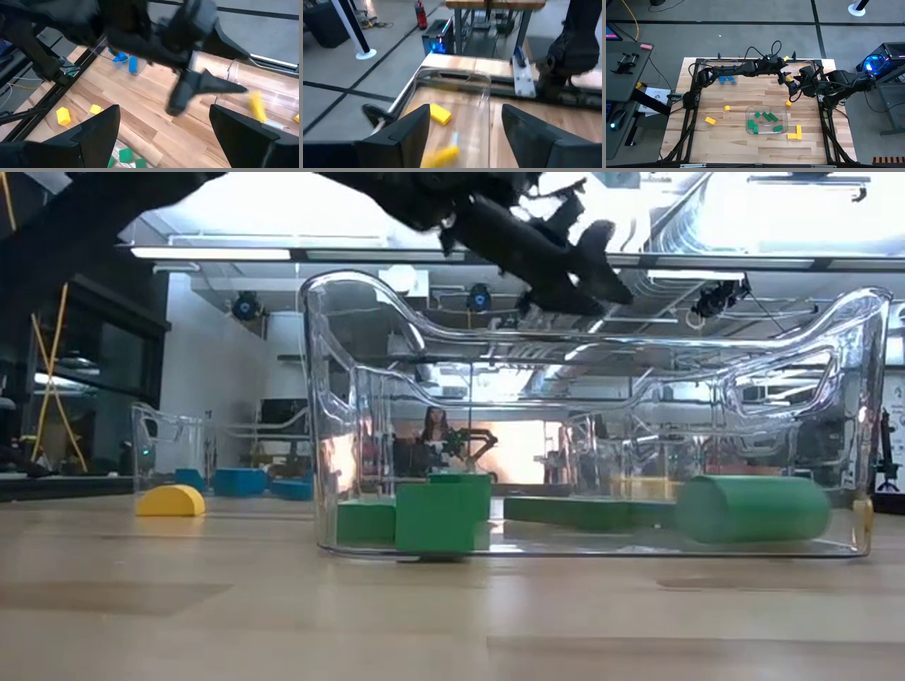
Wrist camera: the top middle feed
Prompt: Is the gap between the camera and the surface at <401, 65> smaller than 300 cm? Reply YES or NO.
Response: YES

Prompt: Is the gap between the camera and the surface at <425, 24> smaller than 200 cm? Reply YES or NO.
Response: NO

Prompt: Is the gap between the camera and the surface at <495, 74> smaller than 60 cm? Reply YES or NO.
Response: YES

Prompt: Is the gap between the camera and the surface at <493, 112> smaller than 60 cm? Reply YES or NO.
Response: YES

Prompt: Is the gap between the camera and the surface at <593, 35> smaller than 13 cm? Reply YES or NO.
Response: NO

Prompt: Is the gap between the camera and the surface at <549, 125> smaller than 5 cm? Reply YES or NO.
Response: NO

